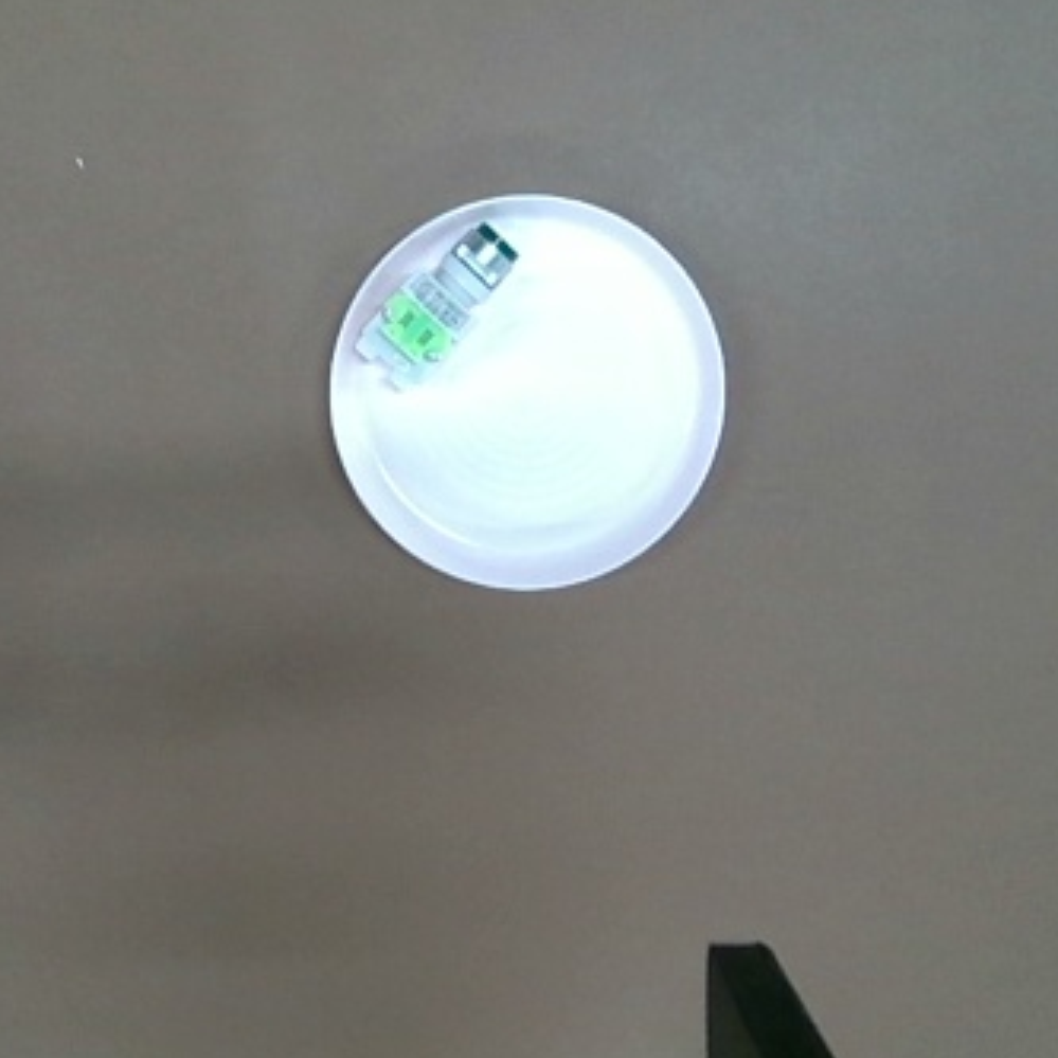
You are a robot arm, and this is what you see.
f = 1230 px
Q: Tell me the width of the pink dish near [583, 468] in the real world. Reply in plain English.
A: 18.6 centimetres wide.
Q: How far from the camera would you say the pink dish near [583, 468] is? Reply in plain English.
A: About 59.5 centimetres.
